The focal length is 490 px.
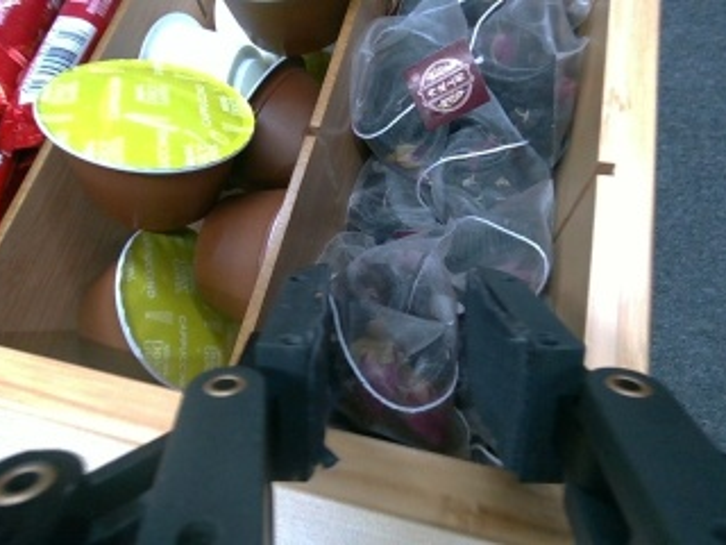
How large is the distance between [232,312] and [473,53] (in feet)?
0.344

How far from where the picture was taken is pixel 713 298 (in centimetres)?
100.2

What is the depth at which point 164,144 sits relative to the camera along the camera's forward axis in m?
0.120

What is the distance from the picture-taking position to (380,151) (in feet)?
0.504

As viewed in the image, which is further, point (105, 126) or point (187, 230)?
point (187, 230)

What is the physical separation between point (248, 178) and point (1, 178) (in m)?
0.074

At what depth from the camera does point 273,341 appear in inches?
2.79

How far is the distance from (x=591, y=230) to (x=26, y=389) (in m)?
0.133

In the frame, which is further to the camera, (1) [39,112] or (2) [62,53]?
(2) [62,53]

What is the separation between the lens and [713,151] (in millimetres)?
1113

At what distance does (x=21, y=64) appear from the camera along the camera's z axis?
0.484 ft

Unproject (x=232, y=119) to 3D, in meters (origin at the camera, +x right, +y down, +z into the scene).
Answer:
(-0.036, -0.042, 0.134)

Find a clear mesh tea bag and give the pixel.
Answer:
(398, 341)

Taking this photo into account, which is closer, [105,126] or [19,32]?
[105,126]

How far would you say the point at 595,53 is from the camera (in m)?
0.141

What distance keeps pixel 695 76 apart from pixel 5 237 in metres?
1.456

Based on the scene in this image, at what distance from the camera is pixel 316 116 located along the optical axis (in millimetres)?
125

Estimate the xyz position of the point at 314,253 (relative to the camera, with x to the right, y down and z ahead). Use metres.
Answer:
(-0.014, -0.005, 0.137)
